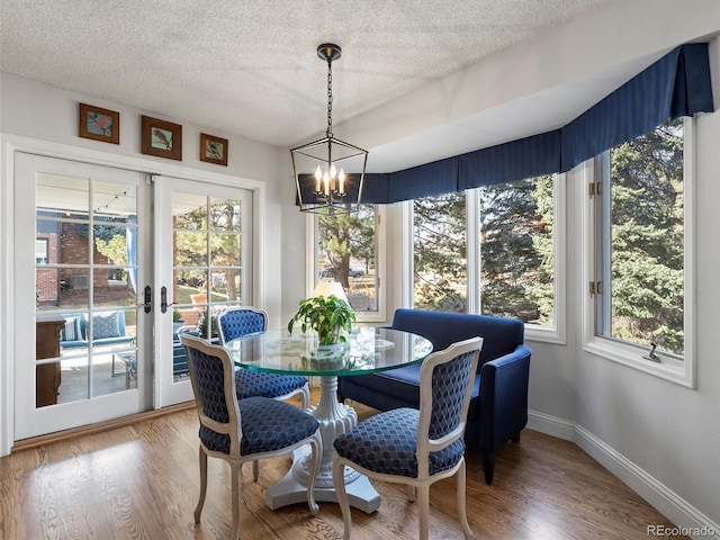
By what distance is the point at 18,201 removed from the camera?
2555mm

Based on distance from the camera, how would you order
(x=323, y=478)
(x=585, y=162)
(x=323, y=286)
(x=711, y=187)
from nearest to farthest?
(x=711, y=187) < (x=323, y=478) < (x=585, y=162) < (x=323, y=286)

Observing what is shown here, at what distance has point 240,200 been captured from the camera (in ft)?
12.2

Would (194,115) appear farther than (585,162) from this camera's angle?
Yes

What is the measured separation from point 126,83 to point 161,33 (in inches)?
31.1

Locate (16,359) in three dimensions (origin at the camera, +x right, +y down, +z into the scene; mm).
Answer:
(-2347, 611, 2555)

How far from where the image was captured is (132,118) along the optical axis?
3.01 meters

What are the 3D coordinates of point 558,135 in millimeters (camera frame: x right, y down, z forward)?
(1413, -957, 2662)

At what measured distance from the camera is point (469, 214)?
3342 millimetres

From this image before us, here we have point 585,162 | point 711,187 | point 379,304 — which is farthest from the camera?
point 379,304

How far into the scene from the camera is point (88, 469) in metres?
2.27

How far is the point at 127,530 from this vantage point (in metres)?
1.74

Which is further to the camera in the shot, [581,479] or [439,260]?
[439,260]

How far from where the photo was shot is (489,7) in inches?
73.0

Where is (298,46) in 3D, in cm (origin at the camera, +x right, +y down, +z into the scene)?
(-36, -129, 217)

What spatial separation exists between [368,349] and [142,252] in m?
2.21

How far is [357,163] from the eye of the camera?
3514 mm

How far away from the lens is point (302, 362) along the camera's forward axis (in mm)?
1803

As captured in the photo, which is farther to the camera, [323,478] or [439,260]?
[439,260]

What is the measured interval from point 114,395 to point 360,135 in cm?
291

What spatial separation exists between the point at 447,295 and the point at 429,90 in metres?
1.78

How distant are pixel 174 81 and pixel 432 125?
1.81 meters

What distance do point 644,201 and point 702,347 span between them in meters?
0.89
